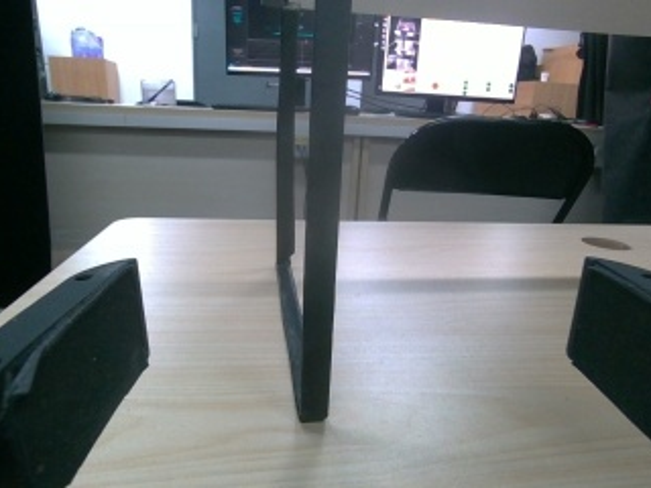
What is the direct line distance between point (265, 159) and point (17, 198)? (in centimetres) 72.7 centimetres.
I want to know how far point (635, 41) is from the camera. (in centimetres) 129.0 centimetres.
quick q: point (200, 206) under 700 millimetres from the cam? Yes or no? No.
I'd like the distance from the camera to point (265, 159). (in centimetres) 150.1 centimetres.
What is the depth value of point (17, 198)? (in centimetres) 110.3 centimetres.
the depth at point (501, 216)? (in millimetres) 1646 millimetres.
